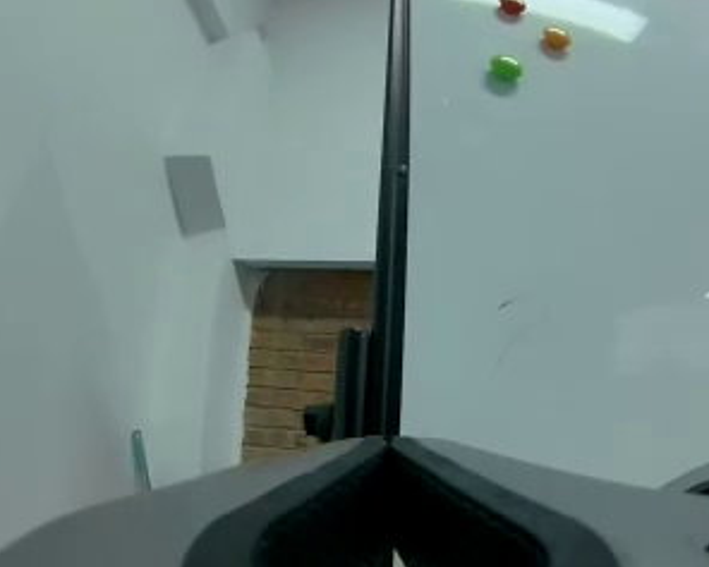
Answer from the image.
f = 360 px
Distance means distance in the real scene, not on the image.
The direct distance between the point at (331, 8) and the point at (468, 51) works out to 1300 millimetres.
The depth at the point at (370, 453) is 99 millimetres.
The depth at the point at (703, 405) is 189 millimetres.
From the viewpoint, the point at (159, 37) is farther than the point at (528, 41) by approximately 492 millimetres.
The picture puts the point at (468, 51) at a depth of 270 millimetres.
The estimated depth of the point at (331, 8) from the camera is 1207 millimetres.
